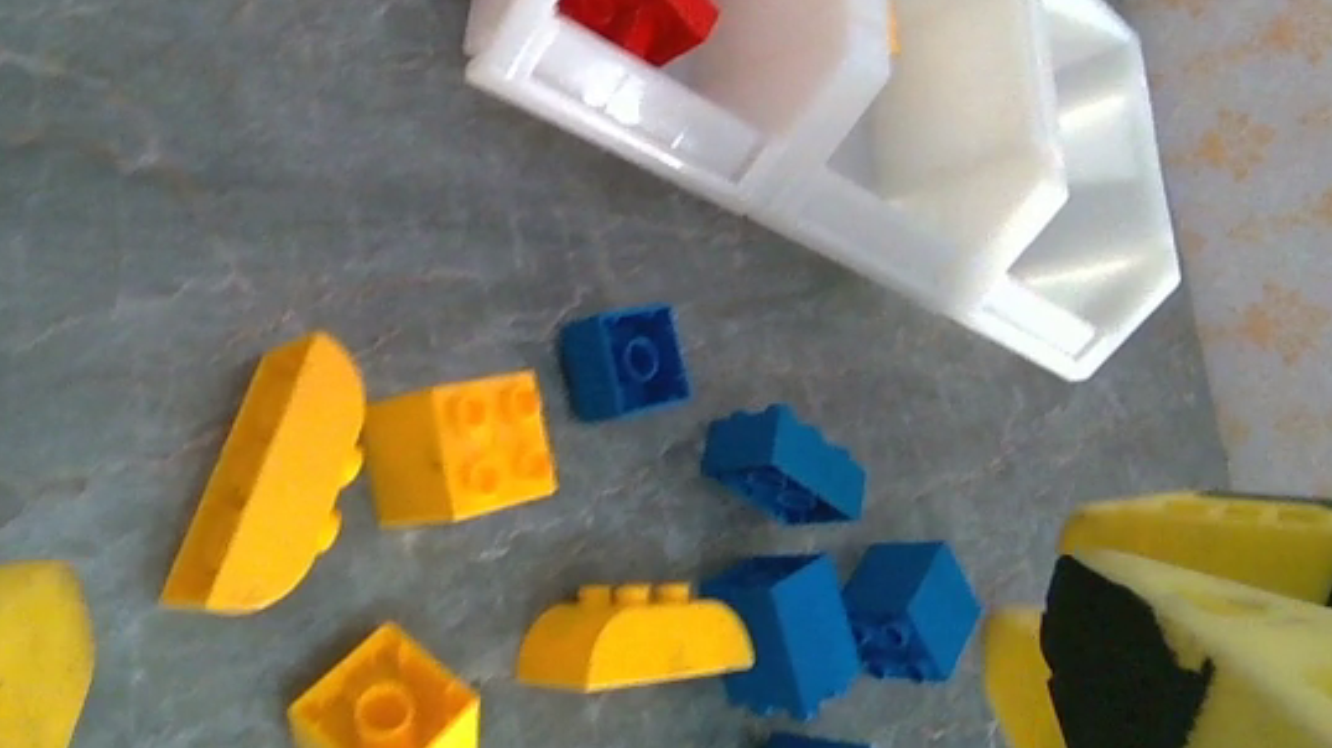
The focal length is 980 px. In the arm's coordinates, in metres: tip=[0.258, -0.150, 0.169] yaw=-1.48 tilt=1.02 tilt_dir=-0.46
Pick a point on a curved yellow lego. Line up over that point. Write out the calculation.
Curved yellow lego: pixel (622, 637)
Going straight down, the gripper lands at: (86, 609)
Offset right in the picture ≈ 0.127 m
Offset up in the picture ≈ -0.008 m
Picture right, in the arm's axes = (cos(yaw), sin(yaw)) = (cos(-1.48), sin(-1.48)) = (0.091, -0.996)
Picture up, in the arm's axes = (-sin(yaw), cos(yaw)) = (0.996, 0.091)
Move = offset right * picture right + offset up * picture up = 0.127 * (0.091, -0.996) + (-0.008) * (0.996, 0.091) = (0.004, -0.127) m
Goal = tip + move = (0.258, -0.150) + (0.004, -0.127) = (0.262, -0.277) m
Length of the move = sqrt(0.004^2 + (-0.127)^2) = 0.127 m
Already lined up (within 0.02 m)? 0.127 >= 0.02, so no
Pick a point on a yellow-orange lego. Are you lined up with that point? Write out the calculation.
Yellow-orange lego: pixel (387, 726)
Going straight down, the gripper lands at: (86, 609)
Offset right in the picture ≈ 0.066 m
Offset up in the picture ≈ -0.026 m
Picture right, in the arm's axes = (cos(yaw), sin(yaw)) = (cos(-1.48), sin(-1.48)) = (0.091, -0.996)
Picture up, in the arm's axes = (-sin(yaw), cos(yaw)) = (0.996, 0.091)
Move = offset right * picture right + offset up * picture up = 0.066 * (0.091, -0.996) + (-0.026) * (0.996, 0.091) = (-0.020, -0.068) m
Goal = tip + move = (0.258, -0.150) + (-0.020, -0.068) = (0.238, -0.218) m
Length of the move = sqrt((-0.020)^2 + (-0.068)^2) = 0.071 m
Lined up (within 0.02 m)? 0.071 >= 0.02, so no
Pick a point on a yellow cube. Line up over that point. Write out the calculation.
Yellow cube: pixel (456, 452)
Going straight down, the gripper lands at: (86, 609)
Offset right in the picture ≈ 0.068 m
Offset up in the picture ≈ 0.035 m
Picture right, in the arm's axes = (cos(yaw), sin(yaw)) = (cos(-1.48), sin(-1.48)) = (0.091, -0.996)
Picture up, in the arm's axes = (-sin(yaw), cos(yaw)) = (0.996, 0.091)
Move = offset right * picture right + offset up * picture up = 0.068 * (0.091, -0.996) + 0.035 * (0.996, 0.091) = (0.041, -0.065) m
Goal = tip + move = (0.258, -0.150) + (0.041, -0.065) = (0.299, -0.215) m
Length of the move = sqrt(0.041^2 + (-0.065)^2) = 0.077 m
Already lined up (within 0.02 m)? 0.077 >= 0.02, so no
